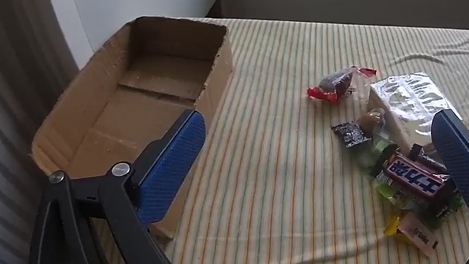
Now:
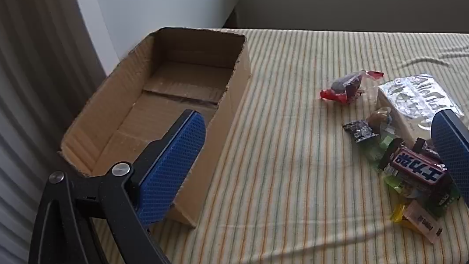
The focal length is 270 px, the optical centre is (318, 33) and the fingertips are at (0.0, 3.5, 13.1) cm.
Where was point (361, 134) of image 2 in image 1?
[351, 138]
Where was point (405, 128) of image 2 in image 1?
[400, 133]
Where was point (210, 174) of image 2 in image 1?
[188, 181]
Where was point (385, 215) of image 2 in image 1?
[378, 227]
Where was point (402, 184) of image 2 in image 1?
[397, 194]
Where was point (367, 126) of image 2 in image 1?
[358, 128]
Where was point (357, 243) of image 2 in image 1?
[347, 258]
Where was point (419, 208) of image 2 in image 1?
[414, 220]
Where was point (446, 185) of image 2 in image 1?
[444, 197]
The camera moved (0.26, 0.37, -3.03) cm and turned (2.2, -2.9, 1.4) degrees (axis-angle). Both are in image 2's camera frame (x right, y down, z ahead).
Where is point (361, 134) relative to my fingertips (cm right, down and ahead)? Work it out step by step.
Same point in image 1: (351, 138)
Lens distortion: small
With the camera's turn undone = (351, 138) rotated by (-2.2, 2.9, -1.4) degrees = (368, 150)
Parallax in y = 150 − 134 = 16 px
Pixels from centre = 150 − 33 = 117 px
Depth = (focal length × move down − pixels from centre × move ahead) / parallax = (270 × 0.37 − 117 × (-3.03)) / 16 = (99.9 − (-354.51)) / 16 = 454.41 / 16 = 28.4 cm
Right of the camera ≈ 4.7 cm
Down from the camera ≈ 11.3 cm
From the fingertips = (right, down, depth) − fingertips = (4.7, 11.3, 28.4) − (0.0, 3.5, 13.1) = (4.7, 7.8, 15.3) cm
Between the fingers? no
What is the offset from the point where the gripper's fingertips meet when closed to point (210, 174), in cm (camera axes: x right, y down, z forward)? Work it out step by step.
Same point in image 1: (188, 181)
Lens distortion: too large to triangulate
Depth ≈ 23.3 cm
Right of the camera ≈ -11.0 cm
Down from the camera ≈ 14.4 cm
From the fingertips = (right, down, depth) − fingertips = (-11.0, 14.4, 23.3) − (0.0, 3.5, 13.1) = (-11.0, 10.9, 10.2) cm
Between the fingers? no
